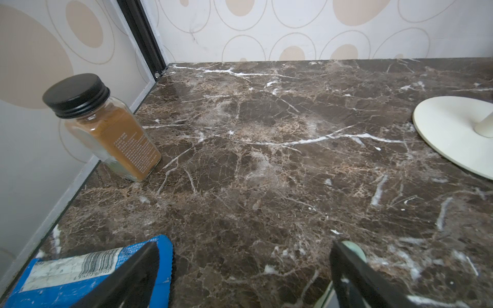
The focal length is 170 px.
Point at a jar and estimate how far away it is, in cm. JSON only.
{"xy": [100, 120], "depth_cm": 14.9}
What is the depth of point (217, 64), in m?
0.37
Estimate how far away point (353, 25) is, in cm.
34.2
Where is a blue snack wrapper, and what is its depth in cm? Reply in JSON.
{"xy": [55, 282], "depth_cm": 14.2}
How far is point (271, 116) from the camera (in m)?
0.26
